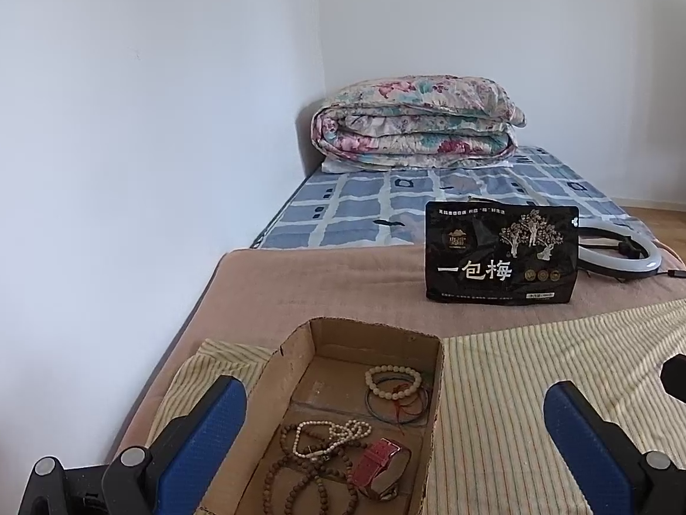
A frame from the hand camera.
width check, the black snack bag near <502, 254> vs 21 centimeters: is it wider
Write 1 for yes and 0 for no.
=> 0
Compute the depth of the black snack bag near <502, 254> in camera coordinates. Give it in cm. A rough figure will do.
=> 52 centimeters
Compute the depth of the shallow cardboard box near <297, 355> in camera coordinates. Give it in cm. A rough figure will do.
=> 41 centimeters
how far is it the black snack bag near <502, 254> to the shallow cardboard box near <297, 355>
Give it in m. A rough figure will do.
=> 0.32 meters
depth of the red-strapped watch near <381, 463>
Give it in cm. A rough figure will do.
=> 27 centimeters
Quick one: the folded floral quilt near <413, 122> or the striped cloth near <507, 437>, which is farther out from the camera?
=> the folded floral quilt
